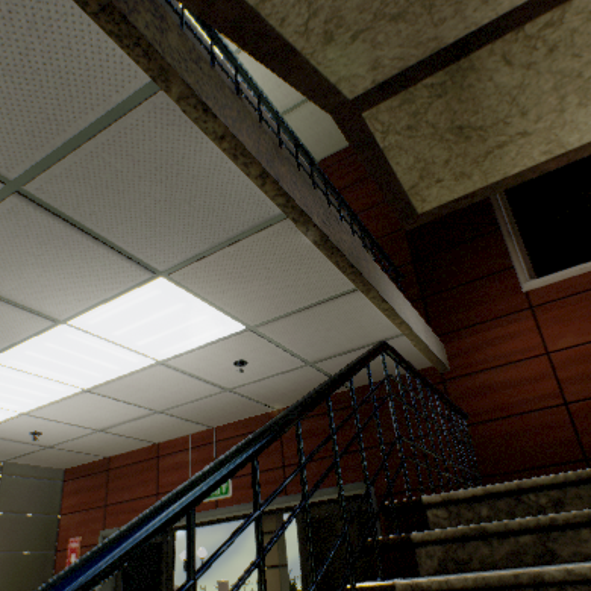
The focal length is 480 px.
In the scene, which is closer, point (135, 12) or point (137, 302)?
point (135, 12)

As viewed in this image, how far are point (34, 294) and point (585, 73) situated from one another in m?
4.76

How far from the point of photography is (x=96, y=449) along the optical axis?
6.58 m

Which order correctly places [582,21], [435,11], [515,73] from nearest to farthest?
[435,11], [582,21], [515,73]

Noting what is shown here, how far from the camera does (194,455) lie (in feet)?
20.4

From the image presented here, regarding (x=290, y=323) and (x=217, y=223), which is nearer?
(x=217, y=223)

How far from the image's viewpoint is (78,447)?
643 cm

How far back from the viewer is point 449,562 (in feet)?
6.36

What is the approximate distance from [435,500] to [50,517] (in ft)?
22.1

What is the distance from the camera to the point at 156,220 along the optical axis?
8.96 feet

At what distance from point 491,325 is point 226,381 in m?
2.77

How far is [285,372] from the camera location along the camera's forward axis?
4.85 m

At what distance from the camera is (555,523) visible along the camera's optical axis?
1798 millimetres

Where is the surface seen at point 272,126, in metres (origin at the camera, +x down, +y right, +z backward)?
(-1.26, -0.18, -3.80)

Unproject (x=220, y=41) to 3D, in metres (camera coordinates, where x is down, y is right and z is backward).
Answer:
(-1.55, -0.47, -3.13)

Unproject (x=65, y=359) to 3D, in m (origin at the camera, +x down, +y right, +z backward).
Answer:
(0.57, -1.97, -4.10)

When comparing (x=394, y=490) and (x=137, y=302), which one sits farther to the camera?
(x=394, y=490)

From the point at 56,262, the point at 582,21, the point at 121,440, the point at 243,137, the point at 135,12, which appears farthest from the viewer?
the point at 121,440

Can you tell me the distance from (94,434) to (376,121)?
4876 millimetres

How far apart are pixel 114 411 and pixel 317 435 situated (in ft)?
7.57

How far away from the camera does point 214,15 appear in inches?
102

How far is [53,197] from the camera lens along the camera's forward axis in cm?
251

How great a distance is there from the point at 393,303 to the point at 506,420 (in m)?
1.84
